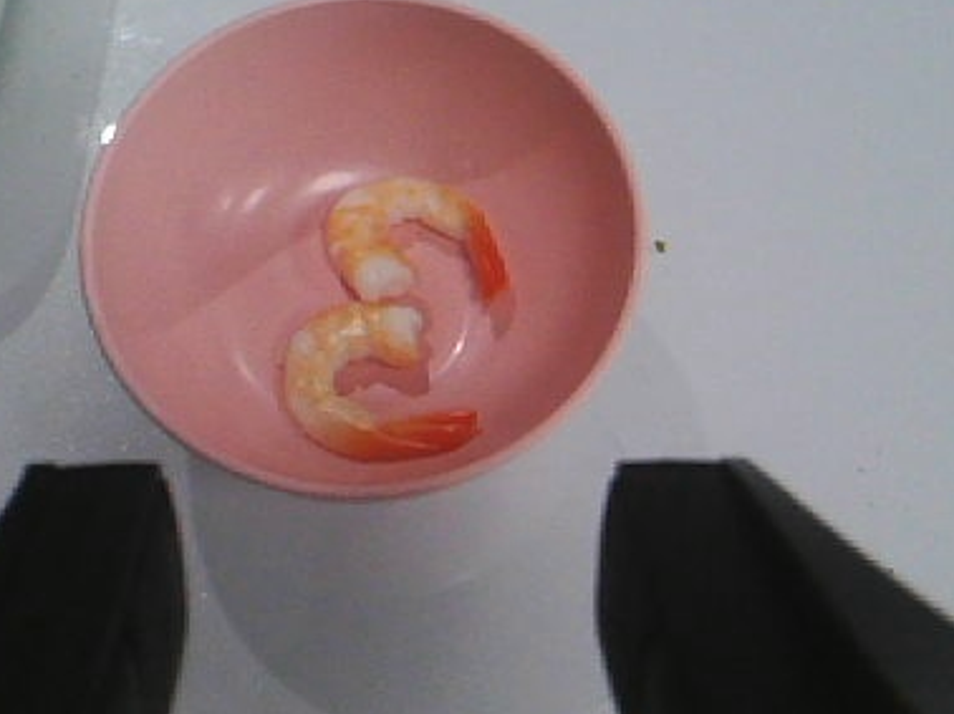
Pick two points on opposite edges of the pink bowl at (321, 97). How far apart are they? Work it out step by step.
Real size ≈ 13.2 cm
Opposite edges: (172, 432), (549, 56)
Size in pixels = sqrt((549 - 172)^2 + (432 - 56)^2) = 532 px
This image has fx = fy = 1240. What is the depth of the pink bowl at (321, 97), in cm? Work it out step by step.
Distance = focal length * real size / size in pixels = 1240 * 13.2 / 532 = 30.8 cm
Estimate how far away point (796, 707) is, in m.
0.08
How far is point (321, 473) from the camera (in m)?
0.31
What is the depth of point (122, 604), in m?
0.09
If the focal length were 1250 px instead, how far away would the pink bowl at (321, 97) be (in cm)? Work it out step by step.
Distance = focal length * real size / size in pixels = 1250 * 13.2 / 532 = 31.0 cm
